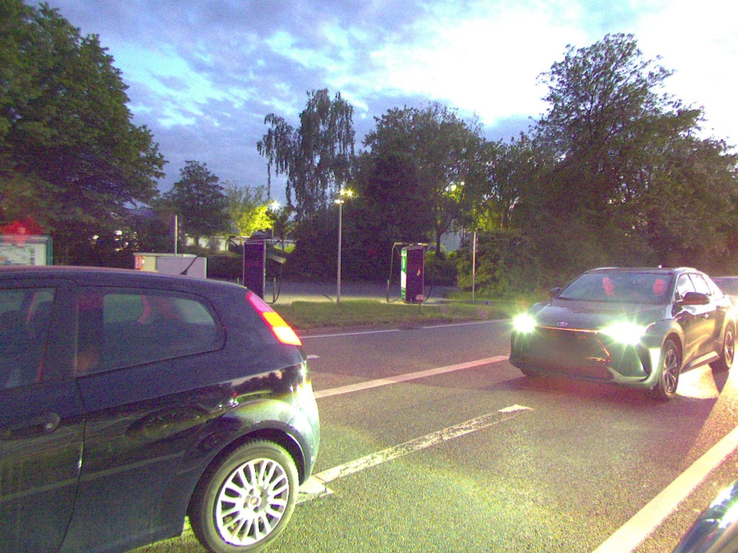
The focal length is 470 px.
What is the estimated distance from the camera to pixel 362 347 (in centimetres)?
920

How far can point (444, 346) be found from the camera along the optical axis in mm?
9434

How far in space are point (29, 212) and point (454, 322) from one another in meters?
18.7

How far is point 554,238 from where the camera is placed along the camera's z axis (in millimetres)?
28634

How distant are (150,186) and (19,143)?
5634mm

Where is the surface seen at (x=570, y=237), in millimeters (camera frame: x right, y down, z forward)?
(12166, -2240, 28986)

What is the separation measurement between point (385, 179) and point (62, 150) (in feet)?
71.4

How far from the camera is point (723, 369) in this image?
300 inches

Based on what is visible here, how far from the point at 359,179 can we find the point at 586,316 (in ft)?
106

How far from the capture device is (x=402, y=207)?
122 feet

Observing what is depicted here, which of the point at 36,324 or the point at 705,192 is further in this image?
the point at 705,192

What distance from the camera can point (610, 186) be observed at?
33.5m

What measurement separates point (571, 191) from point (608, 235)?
4300mm

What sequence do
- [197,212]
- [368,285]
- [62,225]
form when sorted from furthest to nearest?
[197,212] > [368,285] > [62,225]

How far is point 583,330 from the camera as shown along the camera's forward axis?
5.78 meters

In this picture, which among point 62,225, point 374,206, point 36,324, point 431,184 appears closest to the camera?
point 36,324

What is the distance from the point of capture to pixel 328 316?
13.0 m

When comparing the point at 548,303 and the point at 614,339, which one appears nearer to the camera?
the point at 614,339

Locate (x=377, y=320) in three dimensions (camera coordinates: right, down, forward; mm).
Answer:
(219, 1124, 12484)

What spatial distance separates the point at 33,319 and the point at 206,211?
4492 cm

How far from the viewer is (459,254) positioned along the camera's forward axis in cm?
2512

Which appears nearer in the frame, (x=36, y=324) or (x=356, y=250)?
(x=36, y=324)

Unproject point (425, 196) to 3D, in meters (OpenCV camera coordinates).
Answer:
(4.75, -6.47, 39.74)
